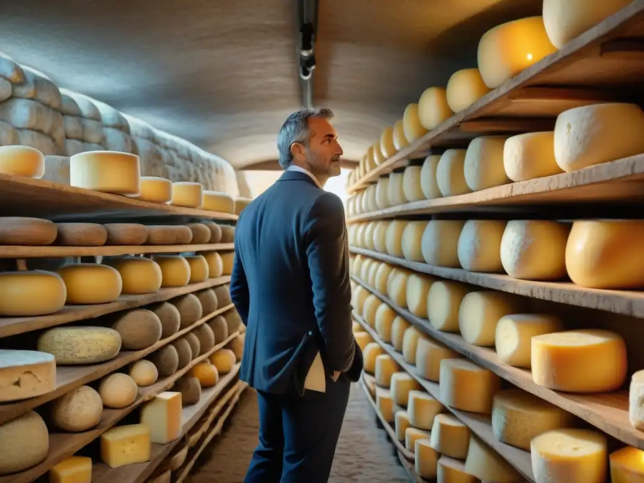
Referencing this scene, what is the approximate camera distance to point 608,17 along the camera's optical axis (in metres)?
1.13

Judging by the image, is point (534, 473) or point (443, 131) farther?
point (443, 131)

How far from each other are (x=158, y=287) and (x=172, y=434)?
654 mm

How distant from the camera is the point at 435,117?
240 cm

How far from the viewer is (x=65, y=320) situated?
1.85 meters

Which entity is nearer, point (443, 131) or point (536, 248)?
point (536, 248)

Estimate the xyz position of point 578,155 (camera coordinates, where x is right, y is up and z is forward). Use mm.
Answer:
(610, 206, 1350)

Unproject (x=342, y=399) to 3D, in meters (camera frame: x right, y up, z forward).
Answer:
(0.07, -0.52, 1.87)

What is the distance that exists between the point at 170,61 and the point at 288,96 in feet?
4.29

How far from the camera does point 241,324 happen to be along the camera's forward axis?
446 centimetres

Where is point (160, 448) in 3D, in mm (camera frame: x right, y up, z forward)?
(-680, -871, 2381)

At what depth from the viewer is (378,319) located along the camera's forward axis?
12.0ft

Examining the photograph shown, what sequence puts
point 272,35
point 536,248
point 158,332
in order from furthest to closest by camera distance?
point 272,35
point 158,332
point 536,248

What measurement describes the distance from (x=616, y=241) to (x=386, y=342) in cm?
227

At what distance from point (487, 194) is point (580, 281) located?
0.45 metres

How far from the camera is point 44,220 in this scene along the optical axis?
6.02 ft

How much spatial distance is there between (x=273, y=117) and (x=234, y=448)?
2.76 metres

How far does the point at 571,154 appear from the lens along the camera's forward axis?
1.37 m

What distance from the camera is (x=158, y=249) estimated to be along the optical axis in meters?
2.58

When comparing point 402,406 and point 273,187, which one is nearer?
point 273,187

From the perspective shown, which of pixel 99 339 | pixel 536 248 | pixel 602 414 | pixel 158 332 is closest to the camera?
pixel 602 414

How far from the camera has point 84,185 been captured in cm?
209

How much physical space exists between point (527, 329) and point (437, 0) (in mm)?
1358
